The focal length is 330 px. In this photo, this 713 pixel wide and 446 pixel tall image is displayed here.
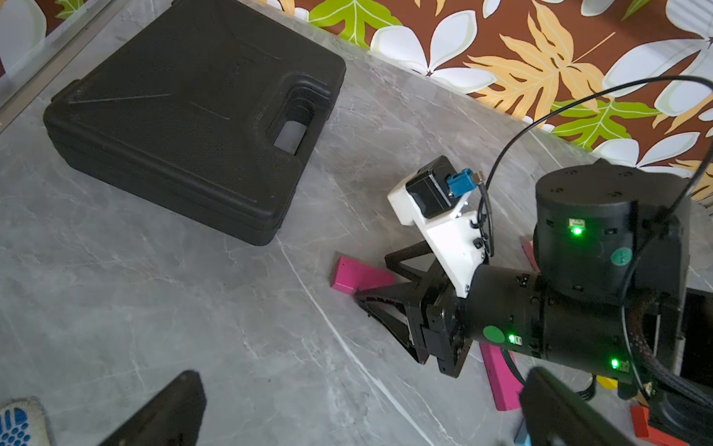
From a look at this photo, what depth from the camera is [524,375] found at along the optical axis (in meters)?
0.36

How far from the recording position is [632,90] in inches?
21.70

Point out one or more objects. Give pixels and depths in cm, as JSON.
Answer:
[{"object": "black case", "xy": [195, 102], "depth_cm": 28.2}]

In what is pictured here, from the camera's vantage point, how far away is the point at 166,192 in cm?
26.7

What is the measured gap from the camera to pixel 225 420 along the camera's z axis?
0.25 m

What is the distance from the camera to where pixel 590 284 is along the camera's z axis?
183 millimetres

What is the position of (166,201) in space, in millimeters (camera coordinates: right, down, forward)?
(-162, -18, 281)

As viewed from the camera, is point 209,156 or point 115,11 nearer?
point 209,156

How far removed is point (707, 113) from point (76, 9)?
100.5 centimetres

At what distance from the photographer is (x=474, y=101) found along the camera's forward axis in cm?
55.7

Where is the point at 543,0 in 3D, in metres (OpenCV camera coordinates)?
(0.275, -0.306, 0.457)

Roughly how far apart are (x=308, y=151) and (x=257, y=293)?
0.14m

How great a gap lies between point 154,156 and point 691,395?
351mm

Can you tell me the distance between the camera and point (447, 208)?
0.23 metres

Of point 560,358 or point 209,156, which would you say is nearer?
point 560,358

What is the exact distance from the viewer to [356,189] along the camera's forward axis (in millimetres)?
387

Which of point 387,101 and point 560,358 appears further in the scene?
point 387,101

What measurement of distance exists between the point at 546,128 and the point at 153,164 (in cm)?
67.4
